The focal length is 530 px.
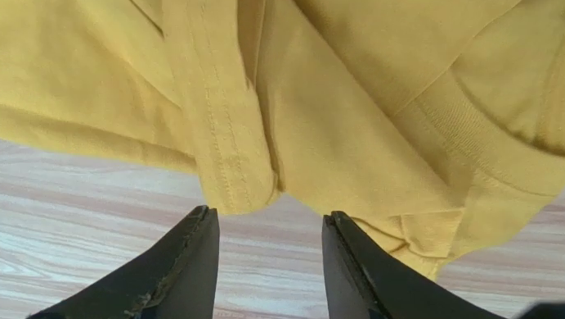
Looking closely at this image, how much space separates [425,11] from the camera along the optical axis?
0.21 metres

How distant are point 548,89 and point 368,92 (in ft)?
0.25

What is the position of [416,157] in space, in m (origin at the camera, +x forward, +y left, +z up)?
(0.219, -0.055, 0.001)

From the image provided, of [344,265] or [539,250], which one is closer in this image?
[344,265]

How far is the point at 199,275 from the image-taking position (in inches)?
4.58

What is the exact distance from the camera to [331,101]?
0.681ft

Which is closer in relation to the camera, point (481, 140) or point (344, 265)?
point (344, 265)

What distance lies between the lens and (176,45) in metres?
0.19

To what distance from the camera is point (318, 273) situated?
0.28m

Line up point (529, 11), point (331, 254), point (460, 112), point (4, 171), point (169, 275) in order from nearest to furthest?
point (169, 275) < point (331, 254) < point (529, 11) < point (460, 112) < point (4, 171)

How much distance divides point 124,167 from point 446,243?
6.14 inches

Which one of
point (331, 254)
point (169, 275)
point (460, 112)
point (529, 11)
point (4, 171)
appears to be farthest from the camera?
point (4, 171)

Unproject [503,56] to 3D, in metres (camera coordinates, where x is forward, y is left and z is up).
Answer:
(0.220, -0.092, 0.042)

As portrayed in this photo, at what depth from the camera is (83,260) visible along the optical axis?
0.927 ft

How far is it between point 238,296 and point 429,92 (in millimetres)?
152

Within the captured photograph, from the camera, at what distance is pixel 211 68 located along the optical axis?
0.19 metres

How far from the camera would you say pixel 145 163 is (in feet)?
0.79

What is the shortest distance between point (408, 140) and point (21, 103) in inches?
6.72

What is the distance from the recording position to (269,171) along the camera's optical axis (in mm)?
210

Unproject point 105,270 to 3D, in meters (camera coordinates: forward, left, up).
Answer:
(0.286, 0.097, -0.061)

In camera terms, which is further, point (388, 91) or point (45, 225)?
point (45, 225)

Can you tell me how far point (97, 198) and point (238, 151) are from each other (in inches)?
3.84

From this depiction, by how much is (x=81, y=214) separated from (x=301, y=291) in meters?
0.12
